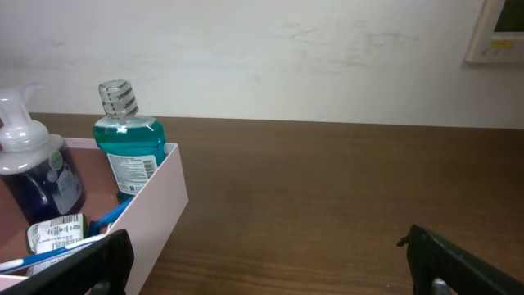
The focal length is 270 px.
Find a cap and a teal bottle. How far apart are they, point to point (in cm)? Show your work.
Cap: pixel (117, 95), depth: about 26.7 cm
Teal bottle: pixel (129, 136), depth: about 28.1 cm
Offset in the image plane: about 4.1 cm
Depth offset = 28.1 - 26.7 = 1.4 cm
Straight-line distance = sqrt(offset in the image plane^2 + depth offset^2) = sqrt(4.1^2 + 1.4^2) = 4.3 cm
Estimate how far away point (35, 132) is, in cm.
29.5
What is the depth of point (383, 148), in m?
0.501
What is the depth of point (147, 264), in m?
0.262
